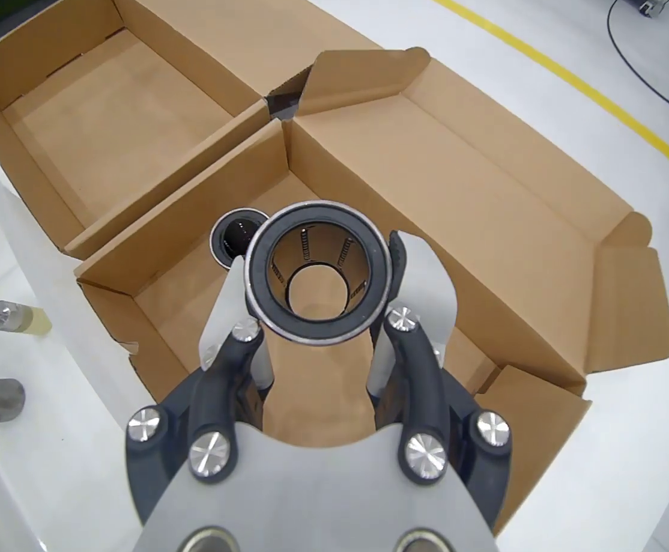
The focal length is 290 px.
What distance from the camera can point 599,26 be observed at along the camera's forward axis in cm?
137.0

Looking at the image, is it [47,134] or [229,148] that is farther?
[47,134]

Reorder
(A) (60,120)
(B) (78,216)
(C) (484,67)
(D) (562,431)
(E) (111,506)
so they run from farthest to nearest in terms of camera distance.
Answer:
(C) (484,67), (A) (60,120), (B) (78,216), (E) (111,506), (D) (562,431)

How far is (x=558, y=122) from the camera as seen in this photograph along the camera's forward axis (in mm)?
1113

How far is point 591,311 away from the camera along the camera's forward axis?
9.77 inches

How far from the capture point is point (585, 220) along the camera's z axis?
32.6 cm

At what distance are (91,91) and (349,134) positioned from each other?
34.7 centimetres

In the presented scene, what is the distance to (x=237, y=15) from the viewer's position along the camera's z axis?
13.16 inches

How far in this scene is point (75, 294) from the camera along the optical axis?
7.79 inches

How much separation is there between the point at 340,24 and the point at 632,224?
0.477m

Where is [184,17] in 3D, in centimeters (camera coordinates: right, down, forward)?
(-17.3, -29.5, 29.3)

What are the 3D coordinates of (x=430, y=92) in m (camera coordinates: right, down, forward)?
(0.127, -0.244, 0.362)

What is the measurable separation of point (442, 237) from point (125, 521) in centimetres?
34.4

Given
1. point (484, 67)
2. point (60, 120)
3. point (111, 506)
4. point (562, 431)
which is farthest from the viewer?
point (484, 67)

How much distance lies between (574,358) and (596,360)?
0.060 feet

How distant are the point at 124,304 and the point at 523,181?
44.8 cm

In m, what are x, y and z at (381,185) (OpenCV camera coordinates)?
(0.038, -0.075, 0.237)

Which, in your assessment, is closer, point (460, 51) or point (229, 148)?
point (229, 148)

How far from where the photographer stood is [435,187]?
0.265 metres

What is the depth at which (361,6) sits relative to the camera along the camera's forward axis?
1239 millimetres

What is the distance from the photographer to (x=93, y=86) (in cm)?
33.5

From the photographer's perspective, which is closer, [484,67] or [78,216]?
[78,216]

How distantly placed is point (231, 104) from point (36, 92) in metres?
0.285
